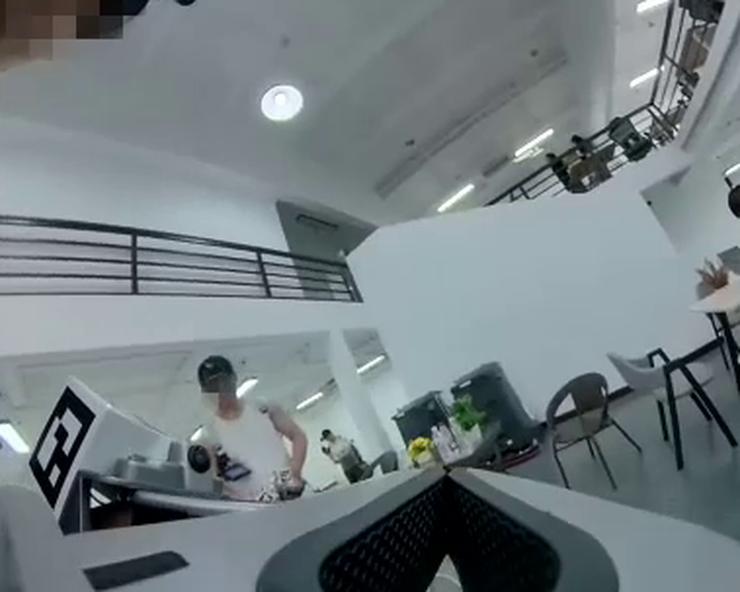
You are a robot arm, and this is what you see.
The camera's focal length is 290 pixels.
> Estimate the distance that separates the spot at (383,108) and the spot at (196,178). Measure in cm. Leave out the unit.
349.2
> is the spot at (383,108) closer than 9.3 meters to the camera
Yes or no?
Yes
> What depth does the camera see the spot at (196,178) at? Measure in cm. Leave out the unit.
401.0
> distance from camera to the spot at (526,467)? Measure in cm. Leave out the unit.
220.2
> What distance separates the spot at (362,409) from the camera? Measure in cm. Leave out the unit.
359.3
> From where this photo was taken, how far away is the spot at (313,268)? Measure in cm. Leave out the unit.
472.4
